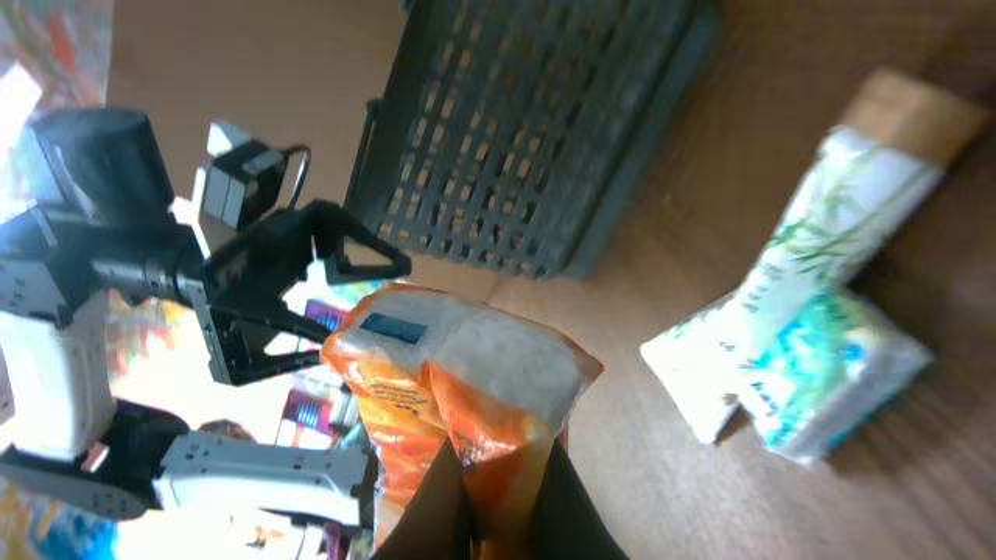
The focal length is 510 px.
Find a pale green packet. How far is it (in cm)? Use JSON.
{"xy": [838, 363], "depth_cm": 21.2}
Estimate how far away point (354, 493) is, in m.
0.482
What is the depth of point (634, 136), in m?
0.521
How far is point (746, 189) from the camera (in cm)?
36.3
